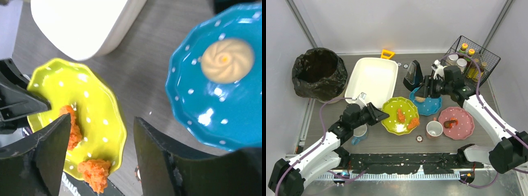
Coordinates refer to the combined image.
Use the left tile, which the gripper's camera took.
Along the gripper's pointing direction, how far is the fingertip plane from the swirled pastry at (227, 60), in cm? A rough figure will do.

10

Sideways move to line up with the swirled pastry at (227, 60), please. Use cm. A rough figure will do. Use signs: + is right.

16

